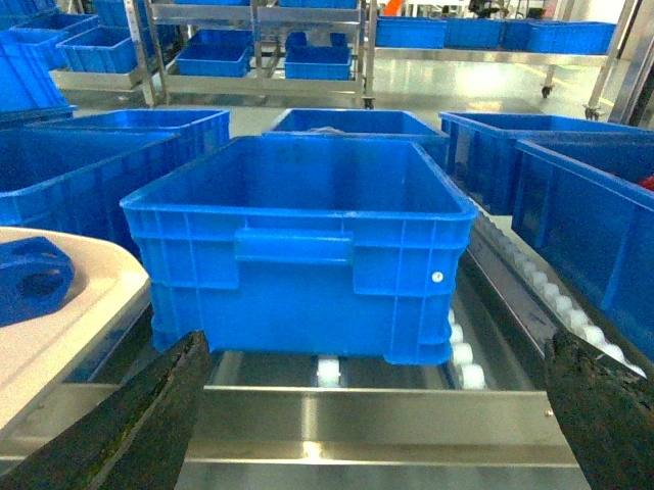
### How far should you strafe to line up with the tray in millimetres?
Left: 195 mm

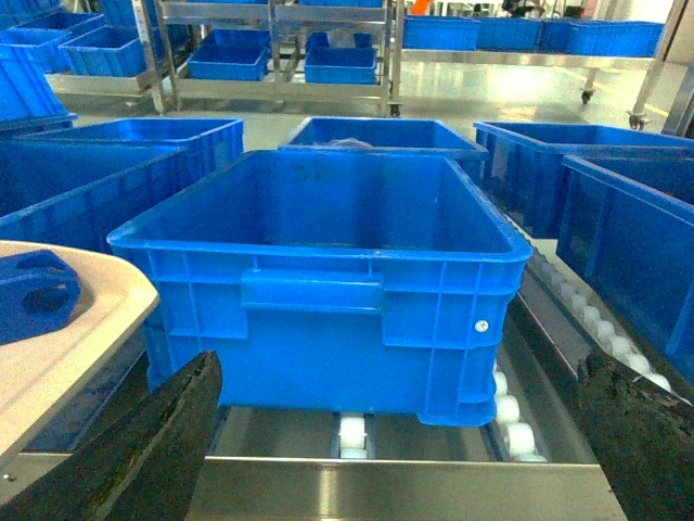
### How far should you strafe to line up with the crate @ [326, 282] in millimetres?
Left: 32 mm

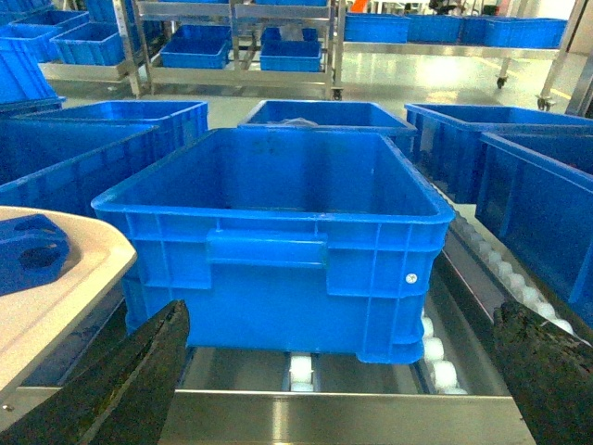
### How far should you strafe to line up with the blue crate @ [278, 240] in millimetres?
Left: 33 mm

